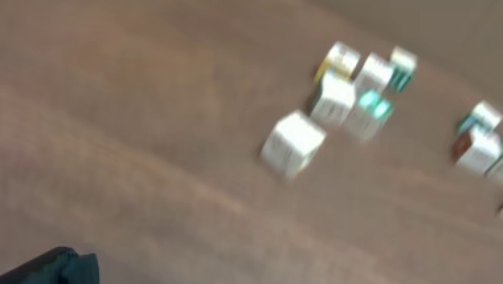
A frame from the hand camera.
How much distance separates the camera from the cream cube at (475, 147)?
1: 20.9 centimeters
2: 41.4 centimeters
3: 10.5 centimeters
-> 2
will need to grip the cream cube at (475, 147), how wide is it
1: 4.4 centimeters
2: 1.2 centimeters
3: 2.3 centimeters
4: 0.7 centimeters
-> 1
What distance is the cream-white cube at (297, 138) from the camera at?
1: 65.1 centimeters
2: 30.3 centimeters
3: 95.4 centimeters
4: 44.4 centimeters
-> 2
